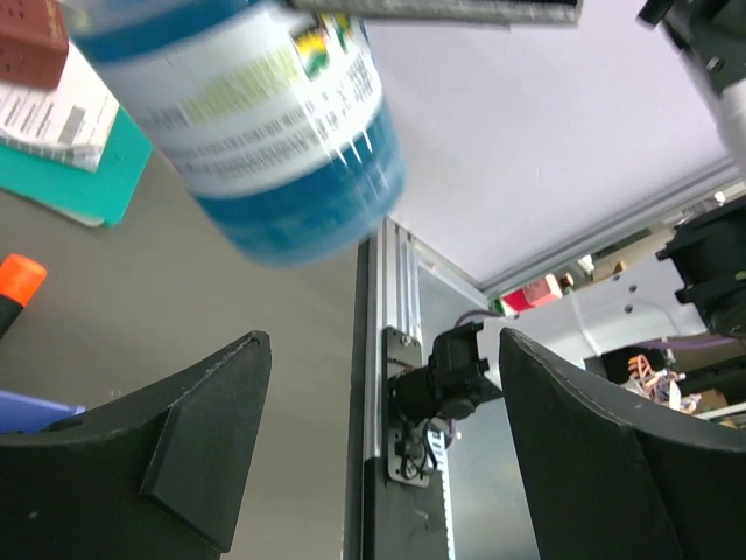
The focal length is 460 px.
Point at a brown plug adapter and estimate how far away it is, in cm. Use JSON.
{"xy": [35, 46], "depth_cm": 35.6}
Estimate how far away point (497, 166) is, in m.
0.68
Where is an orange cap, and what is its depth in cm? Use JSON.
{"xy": [21, 274], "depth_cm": 32.2}
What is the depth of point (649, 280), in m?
0.39
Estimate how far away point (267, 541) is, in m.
0.38
